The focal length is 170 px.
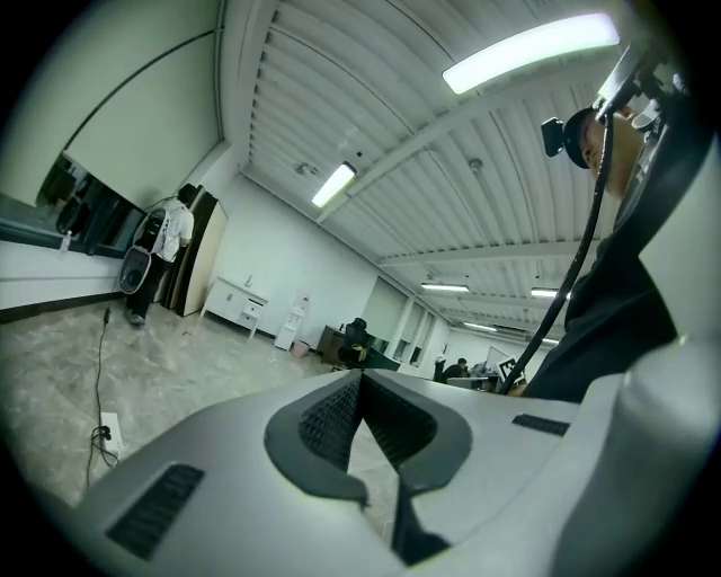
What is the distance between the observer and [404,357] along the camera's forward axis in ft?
18.00

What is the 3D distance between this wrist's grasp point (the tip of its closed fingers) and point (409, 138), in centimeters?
213.6

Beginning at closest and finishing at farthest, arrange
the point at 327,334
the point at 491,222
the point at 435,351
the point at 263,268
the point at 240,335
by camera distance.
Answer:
1. the point at 491,222
2. the point at 240,335
3. the point at 263,268
4. the point at 327,334
5. the point at 435,351

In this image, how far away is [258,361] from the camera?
2.14 meters

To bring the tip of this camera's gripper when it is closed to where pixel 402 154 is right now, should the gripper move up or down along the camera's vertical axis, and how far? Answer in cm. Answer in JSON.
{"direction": "up", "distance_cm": 142.4}

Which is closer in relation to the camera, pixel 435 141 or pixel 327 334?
pixel 435 141

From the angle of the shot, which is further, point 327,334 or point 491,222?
point 327,334

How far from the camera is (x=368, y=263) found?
4722 mm

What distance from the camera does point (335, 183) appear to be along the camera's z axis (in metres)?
2.01

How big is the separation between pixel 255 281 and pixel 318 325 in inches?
68.91

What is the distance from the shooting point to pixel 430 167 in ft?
5.42

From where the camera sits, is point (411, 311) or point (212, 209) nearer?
point (212, 209)

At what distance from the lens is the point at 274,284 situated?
3.42m

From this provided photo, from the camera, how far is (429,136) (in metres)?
1.17

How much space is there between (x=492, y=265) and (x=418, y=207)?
5.861 ft

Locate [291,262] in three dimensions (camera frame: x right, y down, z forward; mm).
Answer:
(-1574, -571, 3602)

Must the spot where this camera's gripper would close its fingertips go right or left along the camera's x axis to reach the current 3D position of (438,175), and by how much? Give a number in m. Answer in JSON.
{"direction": "right", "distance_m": 0.904}

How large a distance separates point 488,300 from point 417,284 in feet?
7.05

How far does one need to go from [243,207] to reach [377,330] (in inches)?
187.91

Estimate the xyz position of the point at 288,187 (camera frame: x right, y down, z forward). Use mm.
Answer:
(-1553, -2136, 3156)

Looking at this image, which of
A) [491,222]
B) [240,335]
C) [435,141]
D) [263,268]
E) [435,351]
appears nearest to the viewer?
[435,141]

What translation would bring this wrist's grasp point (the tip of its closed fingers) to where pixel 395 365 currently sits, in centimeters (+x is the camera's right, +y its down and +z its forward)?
(93.9, 212.0, 431.1)

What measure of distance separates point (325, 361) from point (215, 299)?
2.49m

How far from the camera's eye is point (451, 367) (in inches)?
137.56

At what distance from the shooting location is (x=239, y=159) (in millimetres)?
2338

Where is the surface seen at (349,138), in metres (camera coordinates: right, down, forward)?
(-0.146, -1.818, 1.665)

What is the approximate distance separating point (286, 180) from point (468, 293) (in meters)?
5.15
